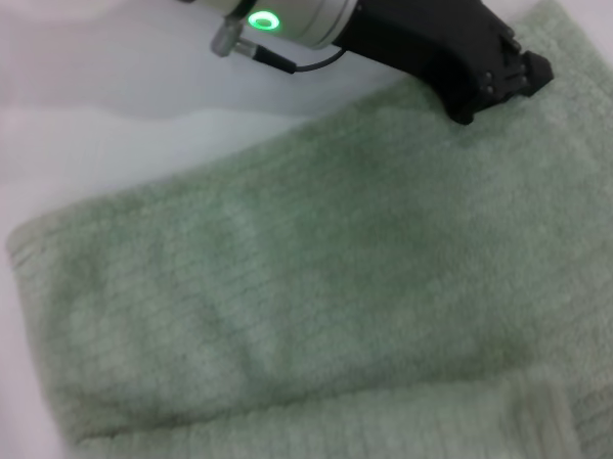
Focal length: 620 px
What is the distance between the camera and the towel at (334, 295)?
330mm

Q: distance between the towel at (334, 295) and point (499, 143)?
132mm

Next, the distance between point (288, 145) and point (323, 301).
93mm

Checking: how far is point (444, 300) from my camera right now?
330mm

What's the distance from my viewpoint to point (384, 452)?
303mm

